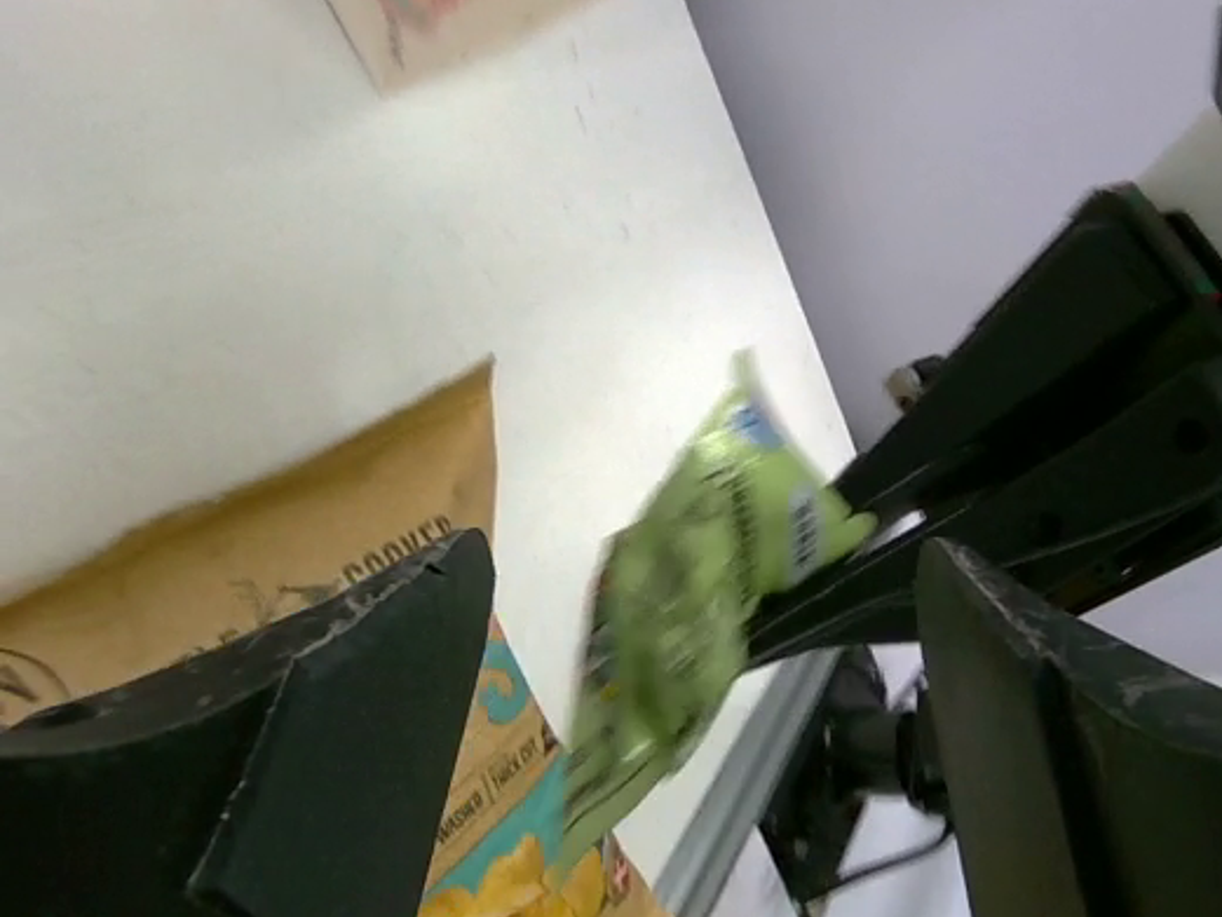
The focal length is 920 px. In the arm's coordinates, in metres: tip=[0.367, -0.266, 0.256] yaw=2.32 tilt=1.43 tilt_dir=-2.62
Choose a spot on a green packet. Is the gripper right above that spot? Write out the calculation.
Green packet: at (742, 524)
Where the gripper would land: (34, 684)
Error right in the picture ≈ 0.021 m
Error up in the picture ≈ 0.013 m
Picture right, in the arm's axes = (cos(yaw), sin(yaw)) = (cos(2.32), sin(2.32)) = (-0.681, 0.732)
Picture up, in the arm's axes = (-sin(yaw), cos(yaw)) = (-0.732, -0.681)
Move = error right × picture right + error up × picture up = 0.021 × (-0.681, 0.732) + 0.013 × (-0.732, -0.681) = (-0.024, 0.007) m
Target = tip + move = (0.367, -0.266) + (-0.024, 0.007) = (0.343, -0.259) m
Length of the move = √((-0.024)² + 0.007²) = 0.025 m
Lined up (within 0.02 m)? 0.025 ≥ 0.02, so no
